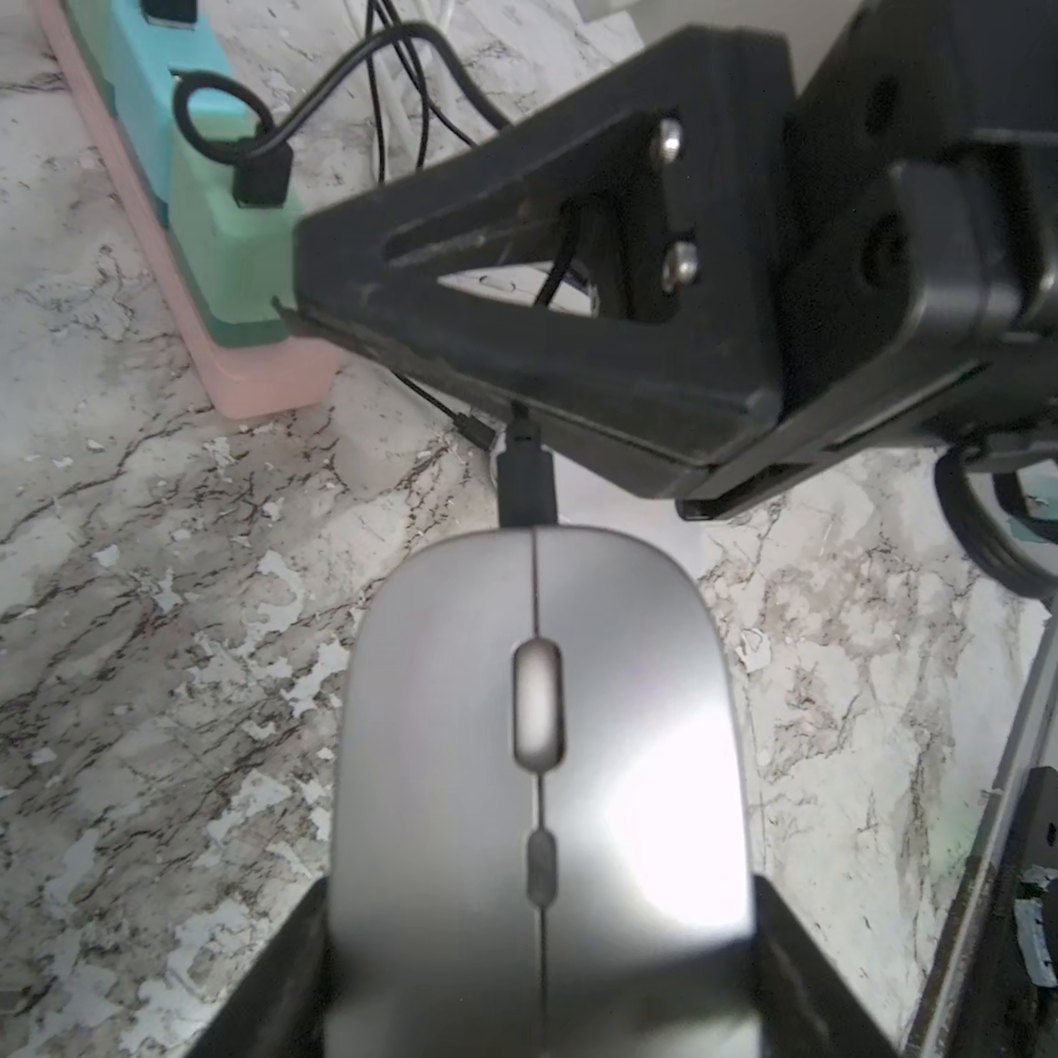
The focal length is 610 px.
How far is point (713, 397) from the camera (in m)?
0.092
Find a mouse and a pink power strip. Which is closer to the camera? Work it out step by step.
Mouse: pixel (537, 853), depth ≈ 7.2 cm
Pink power strip: pixel (258, 380), depth ≈ 20.1 cm
Depths: 7.2 < 20.1
Closer to the camera: mouse
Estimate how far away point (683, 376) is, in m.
0.093
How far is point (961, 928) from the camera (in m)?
0.307
